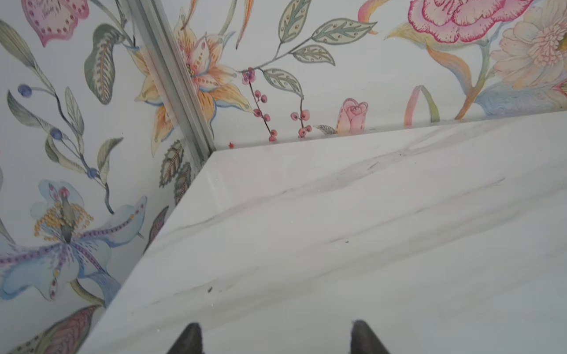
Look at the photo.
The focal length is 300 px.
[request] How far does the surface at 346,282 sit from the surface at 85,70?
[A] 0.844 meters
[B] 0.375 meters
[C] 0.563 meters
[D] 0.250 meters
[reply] [B] 0.375 meters
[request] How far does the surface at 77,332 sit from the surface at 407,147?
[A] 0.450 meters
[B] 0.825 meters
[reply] [A] 0.450 meters
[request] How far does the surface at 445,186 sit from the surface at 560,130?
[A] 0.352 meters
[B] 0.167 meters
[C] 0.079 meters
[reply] [B] 0.167 meters
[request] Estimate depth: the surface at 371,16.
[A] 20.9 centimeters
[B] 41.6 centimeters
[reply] [B] 41.6 centimeters
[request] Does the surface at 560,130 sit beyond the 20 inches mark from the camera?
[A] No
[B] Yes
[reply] [A] No
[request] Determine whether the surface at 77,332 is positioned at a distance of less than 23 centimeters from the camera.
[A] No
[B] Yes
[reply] [A] No
